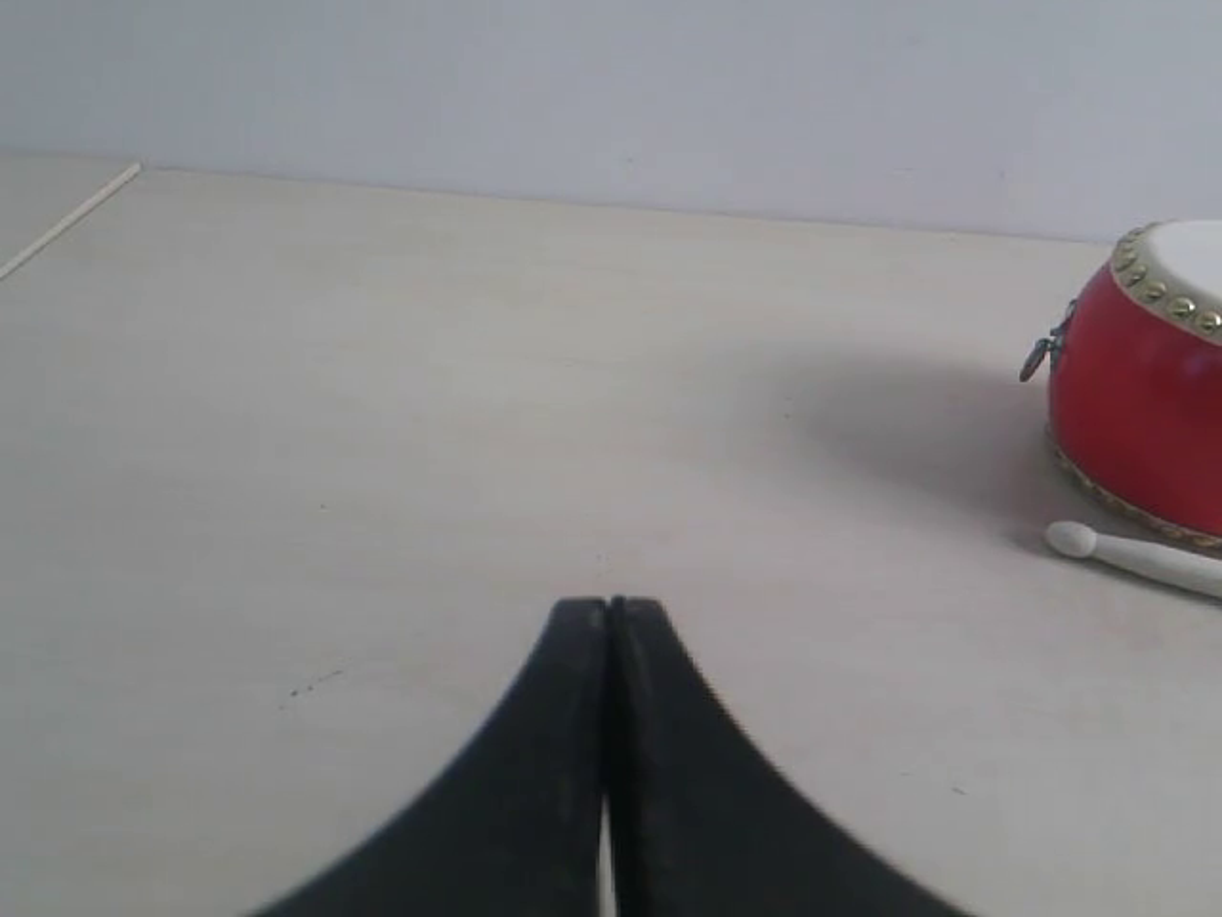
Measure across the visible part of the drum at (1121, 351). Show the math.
True span ≈ 11.8 cm
Endpoints: (1121, 237), (1121, 505)
Span in pixels = 505 − 237 = 268 px
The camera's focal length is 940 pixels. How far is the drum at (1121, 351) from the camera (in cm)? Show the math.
Depth = focal length × true span ÷ span in pixels = 940 × 11.8 ÷ 268 = 41.4 cm
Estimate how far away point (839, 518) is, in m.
0.41
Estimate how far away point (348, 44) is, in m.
0.63
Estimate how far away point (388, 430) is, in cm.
44.9
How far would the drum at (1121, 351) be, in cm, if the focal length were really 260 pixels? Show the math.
Depth = focal length × true span ÷ span in pixels = 260 × 11.8 ÷ 268 = 11.4 cm
